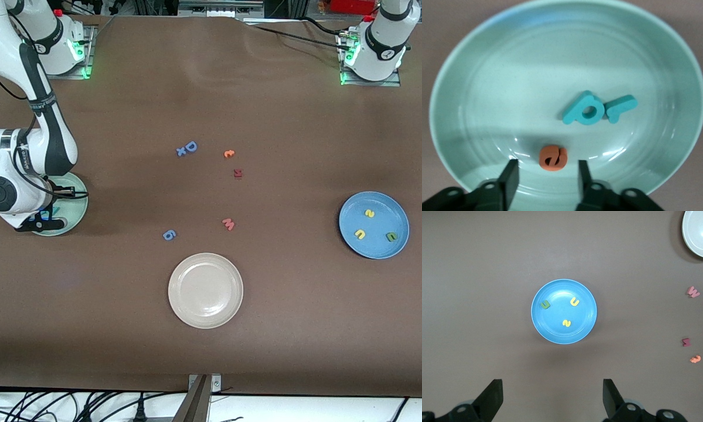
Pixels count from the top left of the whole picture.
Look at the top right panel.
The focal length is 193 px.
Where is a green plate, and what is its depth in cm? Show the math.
Pixel: (467, 80)
Endpoints: (434, 144), (698, 64)
Apparent size = √((698 − 434)² + (144 − 64)²) = 276 px
Real size ≈ 18.4 cm
Distance = focal length × real size / apparent size = 193 × 18.4 / 276 = 12.9 cm
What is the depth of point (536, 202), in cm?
19.3
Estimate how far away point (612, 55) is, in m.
0.135
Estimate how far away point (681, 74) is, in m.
0.129
